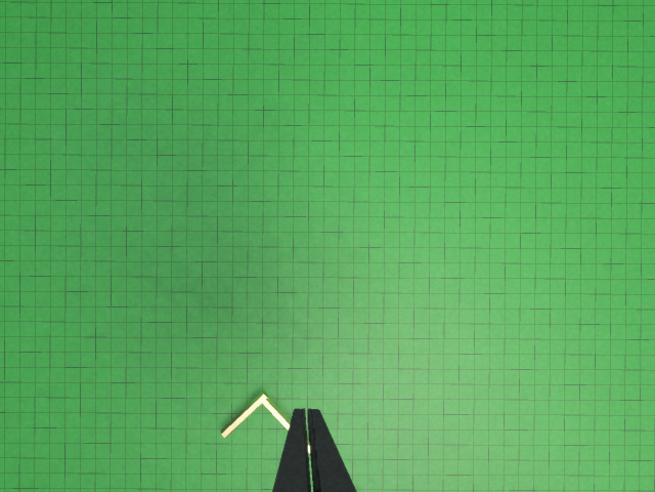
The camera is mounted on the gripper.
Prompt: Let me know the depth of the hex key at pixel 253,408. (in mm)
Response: ~201mm

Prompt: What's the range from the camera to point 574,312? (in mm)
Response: ~223mm

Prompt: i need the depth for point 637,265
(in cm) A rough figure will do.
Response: ~23cm

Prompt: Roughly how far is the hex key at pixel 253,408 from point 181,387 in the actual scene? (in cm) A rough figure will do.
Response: ~4cm

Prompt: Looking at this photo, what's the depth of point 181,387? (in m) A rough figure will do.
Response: ~0.20m

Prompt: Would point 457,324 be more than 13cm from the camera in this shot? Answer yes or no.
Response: yes

